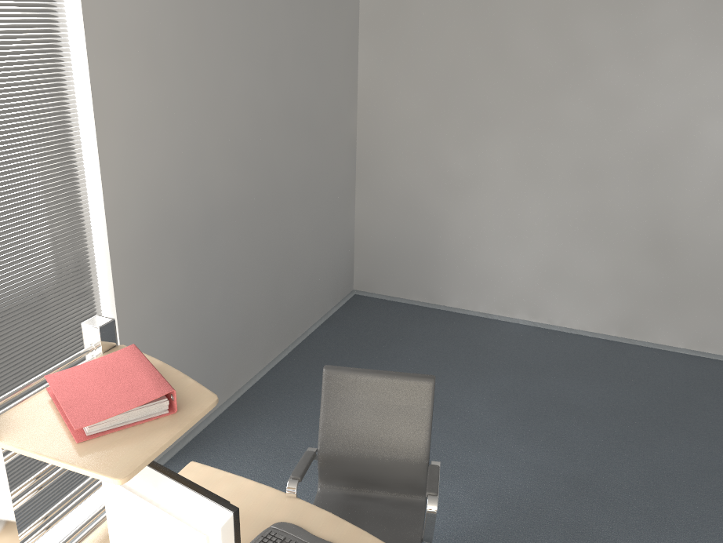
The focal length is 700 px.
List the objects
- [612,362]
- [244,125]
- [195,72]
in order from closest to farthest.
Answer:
[195,72] < [244,125] < [612,362]

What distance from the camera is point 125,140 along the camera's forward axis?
11.0 ft

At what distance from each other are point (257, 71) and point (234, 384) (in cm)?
206

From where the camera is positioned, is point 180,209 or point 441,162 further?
point 441,162

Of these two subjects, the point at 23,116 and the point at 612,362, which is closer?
the point at 23,116

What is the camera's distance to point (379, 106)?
587 cm

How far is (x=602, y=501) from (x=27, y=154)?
11.0 ft

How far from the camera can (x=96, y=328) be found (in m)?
2.14

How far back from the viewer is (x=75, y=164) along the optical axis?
3.18 metres

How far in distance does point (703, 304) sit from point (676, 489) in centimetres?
195

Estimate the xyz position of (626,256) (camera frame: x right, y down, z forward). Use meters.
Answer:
(2.09, -0.12, 5.48)

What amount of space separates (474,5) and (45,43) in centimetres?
342

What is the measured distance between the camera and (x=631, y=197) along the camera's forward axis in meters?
5.33

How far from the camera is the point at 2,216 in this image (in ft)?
9.39

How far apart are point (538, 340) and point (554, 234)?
88 cm

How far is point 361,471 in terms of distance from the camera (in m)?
3.01

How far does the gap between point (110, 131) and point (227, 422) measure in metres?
2.04

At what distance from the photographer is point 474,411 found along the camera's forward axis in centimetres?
465

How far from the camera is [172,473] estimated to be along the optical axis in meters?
1.88

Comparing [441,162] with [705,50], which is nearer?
[705,50]

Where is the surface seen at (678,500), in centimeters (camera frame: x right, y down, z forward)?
(176, 127, 384)

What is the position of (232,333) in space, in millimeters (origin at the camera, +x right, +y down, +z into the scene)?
(-851, 406, 4588)

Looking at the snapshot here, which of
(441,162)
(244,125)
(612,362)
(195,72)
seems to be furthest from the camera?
(441,162)
